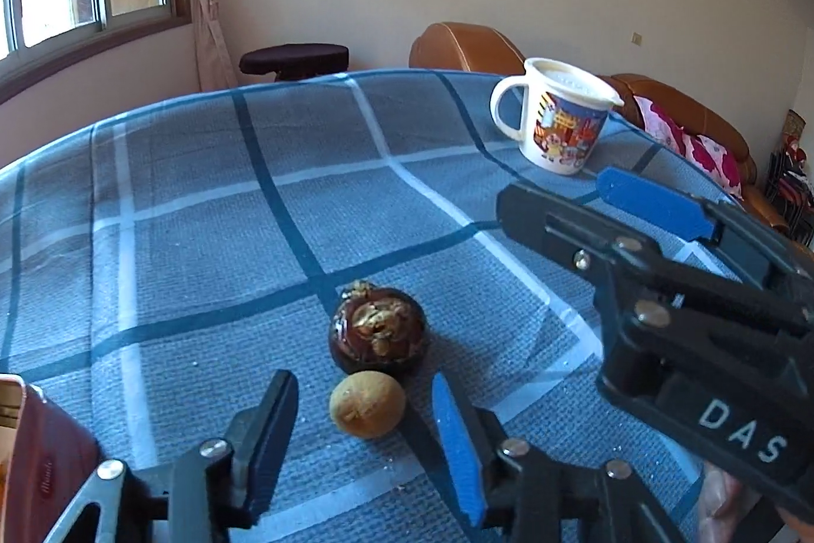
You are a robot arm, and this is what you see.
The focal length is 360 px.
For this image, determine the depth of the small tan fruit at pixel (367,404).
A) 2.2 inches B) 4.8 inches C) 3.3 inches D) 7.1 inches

B

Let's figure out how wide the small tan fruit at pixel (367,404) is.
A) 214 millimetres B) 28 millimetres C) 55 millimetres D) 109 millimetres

B

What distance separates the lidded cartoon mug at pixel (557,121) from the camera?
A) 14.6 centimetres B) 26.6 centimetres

B

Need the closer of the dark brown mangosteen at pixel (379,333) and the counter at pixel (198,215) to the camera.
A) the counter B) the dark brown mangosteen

B

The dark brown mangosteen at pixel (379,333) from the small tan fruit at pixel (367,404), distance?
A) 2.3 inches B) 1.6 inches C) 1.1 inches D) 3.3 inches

C

